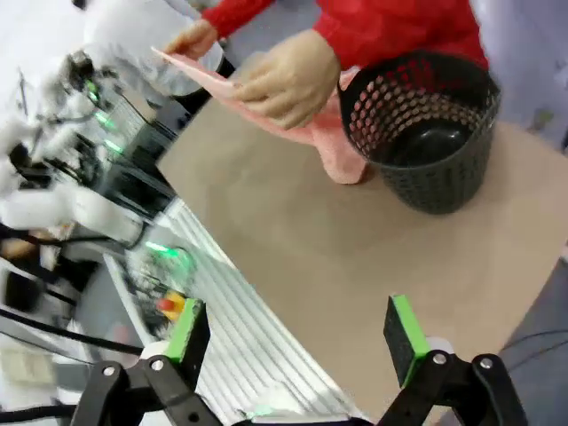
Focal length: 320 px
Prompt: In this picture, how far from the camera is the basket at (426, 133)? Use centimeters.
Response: 60.2

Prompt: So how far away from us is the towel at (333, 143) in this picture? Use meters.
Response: 0.664

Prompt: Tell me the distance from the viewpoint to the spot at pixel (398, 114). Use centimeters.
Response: 57.2

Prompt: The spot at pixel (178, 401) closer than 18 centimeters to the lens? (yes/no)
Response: yes

